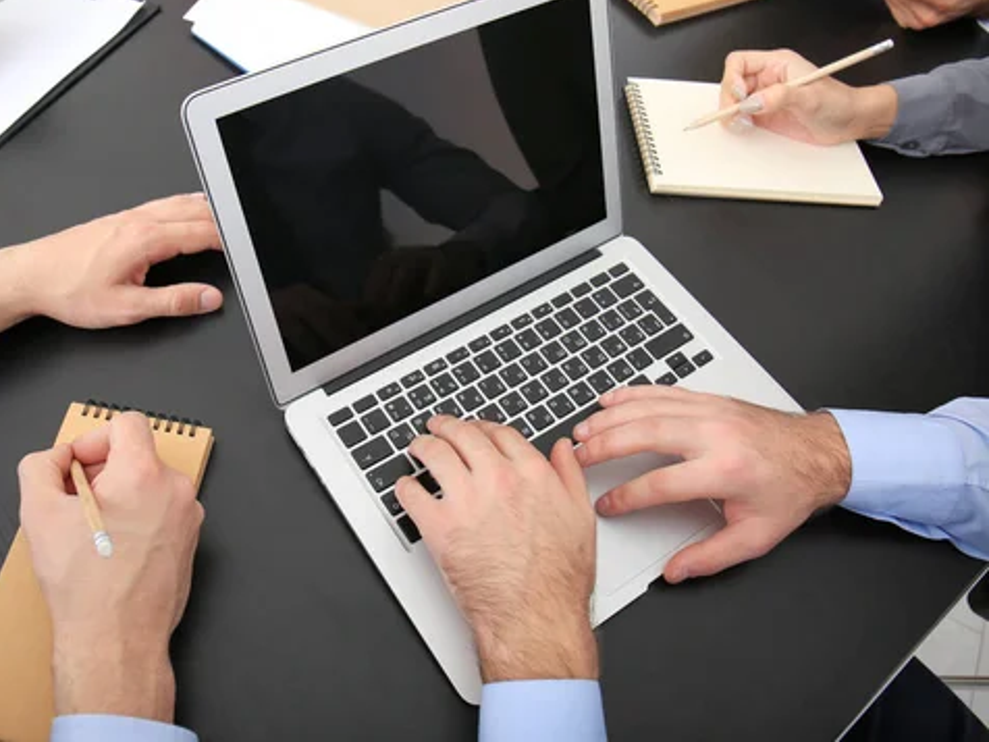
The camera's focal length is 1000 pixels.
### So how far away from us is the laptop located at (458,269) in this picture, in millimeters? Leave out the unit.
630

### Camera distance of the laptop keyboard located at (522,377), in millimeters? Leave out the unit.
620

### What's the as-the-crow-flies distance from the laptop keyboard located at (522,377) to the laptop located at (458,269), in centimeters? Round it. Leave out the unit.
8

